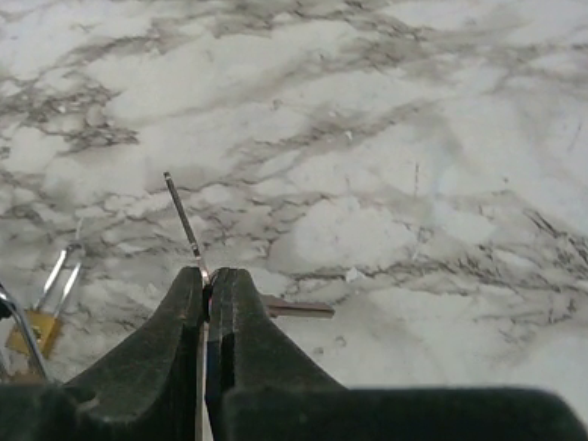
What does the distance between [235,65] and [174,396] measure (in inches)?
14.70

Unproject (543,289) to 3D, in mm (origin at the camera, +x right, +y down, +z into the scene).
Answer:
(118, 32, 293)

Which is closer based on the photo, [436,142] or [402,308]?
[402,308]

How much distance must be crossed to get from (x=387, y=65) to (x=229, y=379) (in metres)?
0.329

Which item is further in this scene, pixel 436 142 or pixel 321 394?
pixel 436 142

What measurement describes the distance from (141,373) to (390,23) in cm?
35.8

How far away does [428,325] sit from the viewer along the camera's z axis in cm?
30.1

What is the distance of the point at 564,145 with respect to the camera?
32.2cm

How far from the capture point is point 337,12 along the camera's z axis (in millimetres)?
414

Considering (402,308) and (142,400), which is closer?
(142,400)

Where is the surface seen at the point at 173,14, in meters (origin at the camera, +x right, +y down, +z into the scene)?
(-0.097, -0.166, 0.468)

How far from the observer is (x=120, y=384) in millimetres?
76

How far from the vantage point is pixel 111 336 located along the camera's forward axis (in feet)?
1.154

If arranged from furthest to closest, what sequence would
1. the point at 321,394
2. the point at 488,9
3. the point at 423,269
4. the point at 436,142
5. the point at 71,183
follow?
the point at 71,183 > the point at 488,9 > the point at 436,142 > the point at 423,269 > the point at 321,394

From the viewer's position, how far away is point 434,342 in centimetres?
29.6

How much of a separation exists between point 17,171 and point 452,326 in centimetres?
33.6

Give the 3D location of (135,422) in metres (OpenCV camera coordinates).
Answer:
(-0.011, 0.014, 0.042)

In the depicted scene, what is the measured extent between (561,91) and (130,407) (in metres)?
0.329

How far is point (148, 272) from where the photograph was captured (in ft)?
1.193

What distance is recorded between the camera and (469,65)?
36.1 cm

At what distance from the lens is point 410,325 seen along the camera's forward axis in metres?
0.303

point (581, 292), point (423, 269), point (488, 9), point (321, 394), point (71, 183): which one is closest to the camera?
point (321, 394)

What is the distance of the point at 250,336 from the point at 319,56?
330 mm
